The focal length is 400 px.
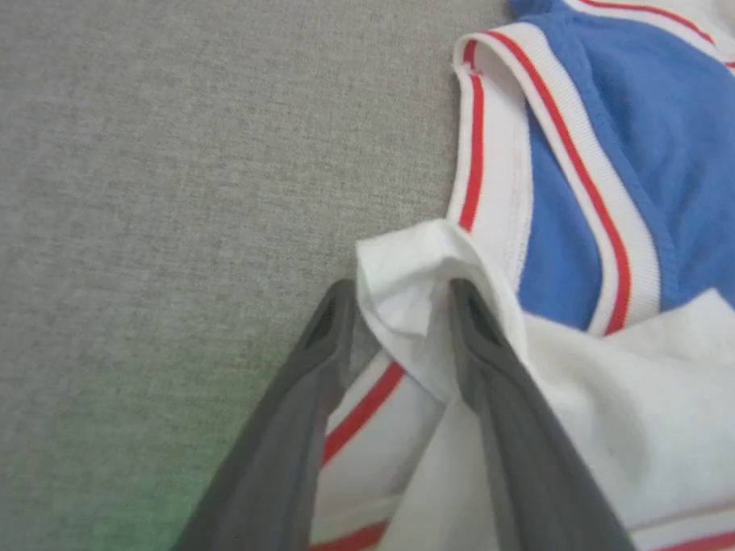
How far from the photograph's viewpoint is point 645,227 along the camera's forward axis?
12.2 centimetres

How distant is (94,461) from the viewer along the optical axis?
0.276ft

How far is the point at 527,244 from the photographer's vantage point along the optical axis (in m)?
0.119

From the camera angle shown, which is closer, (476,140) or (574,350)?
(574,350)

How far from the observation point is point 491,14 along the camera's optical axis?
16.2cm

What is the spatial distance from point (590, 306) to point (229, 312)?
10.2cm

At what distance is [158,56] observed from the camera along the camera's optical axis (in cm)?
12.6

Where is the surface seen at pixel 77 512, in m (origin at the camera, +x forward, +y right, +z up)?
(0.081, -0.058, -0.048)

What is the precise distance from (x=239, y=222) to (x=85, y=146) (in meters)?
0.048

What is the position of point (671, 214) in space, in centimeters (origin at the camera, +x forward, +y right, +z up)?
(12.8, 10.3, 2.1)

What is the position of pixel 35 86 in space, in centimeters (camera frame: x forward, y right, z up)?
(11.6, -9.8, 5.6)

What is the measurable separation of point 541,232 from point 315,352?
8.2 cm

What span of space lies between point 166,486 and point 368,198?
85 millimetres

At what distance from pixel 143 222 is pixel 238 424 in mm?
57

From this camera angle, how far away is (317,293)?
0.103 meters

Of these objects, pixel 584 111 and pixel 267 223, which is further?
pixel 584 111

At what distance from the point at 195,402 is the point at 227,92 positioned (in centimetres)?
9.2

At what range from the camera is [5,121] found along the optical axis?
110 millimetres

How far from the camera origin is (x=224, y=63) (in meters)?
0.128

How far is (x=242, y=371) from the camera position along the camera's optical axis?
0.094m

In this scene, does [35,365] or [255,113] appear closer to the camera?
[35,365]
